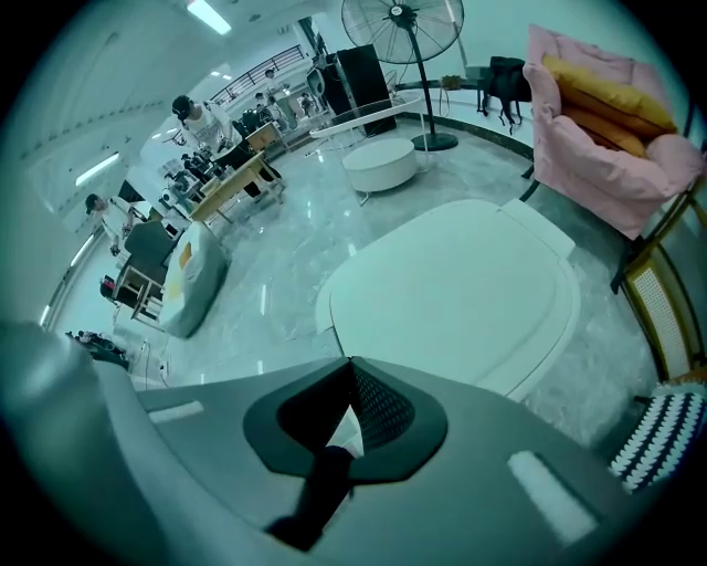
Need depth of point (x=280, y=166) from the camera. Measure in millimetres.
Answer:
2461 millimetres
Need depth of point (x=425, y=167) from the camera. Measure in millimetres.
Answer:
963 millimetres
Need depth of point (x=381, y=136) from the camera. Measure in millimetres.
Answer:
1622 millimetres
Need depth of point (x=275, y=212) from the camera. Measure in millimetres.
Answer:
1366 millimetres
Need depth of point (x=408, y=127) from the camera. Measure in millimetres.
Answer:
1588 millimetres
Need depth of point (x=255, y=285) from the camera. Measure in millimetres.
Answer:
913 millimetres
